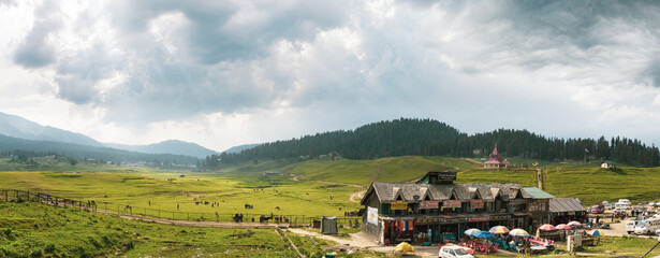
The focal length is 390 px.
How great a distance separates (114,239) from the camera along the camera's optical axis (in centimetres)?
3738

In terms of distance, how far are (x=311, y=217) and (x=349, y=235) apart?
1707 centimetres

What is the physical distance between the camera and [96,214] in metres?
52.1

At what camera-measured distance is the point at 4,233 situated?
29.7 m

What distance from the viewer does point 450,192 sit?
5544 centimetres

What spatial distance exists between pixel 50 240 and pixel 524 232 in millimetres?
47780

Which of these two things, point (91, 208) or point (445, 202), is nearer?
point (445, 202)

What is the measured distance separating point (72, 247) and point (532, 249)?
44089 millimetres

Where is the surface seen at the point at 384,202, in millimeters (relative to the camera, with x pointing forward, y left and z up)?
(51344, -7146, -9598)

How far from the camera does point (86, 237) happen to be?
34781mm

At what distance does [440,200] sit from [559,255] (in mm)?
17365

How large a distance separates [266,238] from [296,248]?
6532mm

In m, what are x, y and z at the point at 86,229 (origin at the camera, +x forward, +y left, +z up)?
(38.62, 23.93, -9.86)

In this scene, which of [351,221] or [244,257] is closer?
[244,257]

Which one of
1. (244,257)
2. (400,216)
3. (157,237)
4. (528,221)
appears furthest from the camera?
(528,221)

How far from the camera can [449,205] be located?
178 ft

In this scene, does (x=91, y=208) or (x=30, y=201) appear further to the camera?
(x=91, y=208)

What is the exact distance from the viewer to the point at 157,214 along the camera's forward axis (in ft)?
226

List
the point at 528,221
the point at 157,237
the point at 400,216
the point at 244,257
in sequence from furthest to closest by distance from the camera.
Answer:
the point at 528,221 > the point at 400,216 > the point at 157,237 > the point at 244,257

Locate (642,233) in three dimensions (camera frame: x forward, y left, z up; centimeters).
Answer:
(5194, -4124, -1382)

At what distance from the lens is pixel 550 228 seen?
49.3 meters

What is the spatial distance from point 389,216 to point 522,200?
2401 cm

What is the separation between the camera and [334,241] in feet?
161
